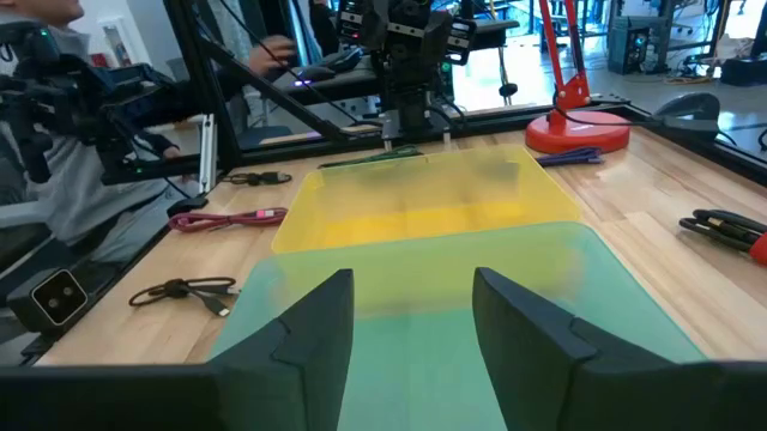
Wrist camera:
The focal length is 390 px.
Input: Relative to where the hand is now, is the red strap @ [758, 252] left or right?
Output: Right.
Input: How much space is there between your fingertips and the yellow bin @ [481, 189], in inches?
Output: Around 14.8 inches.
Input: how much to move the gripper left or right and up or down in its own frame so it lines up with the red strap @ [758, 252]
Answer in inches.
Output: 11.4 inches right / 3.1 inches down.
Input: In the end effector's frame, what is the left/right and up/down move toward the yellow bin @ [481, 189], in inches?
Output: 4.3 inches right / 3.0 inches down.
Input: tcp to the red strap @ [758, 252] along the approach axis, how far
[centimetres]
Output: Around 18.4 centimetres.
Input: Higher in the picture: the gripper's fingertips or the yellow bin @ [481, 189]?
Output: The yellow bin @ [481, 189].
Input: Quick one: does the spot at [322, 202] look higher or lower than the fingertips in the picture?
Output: Higher.
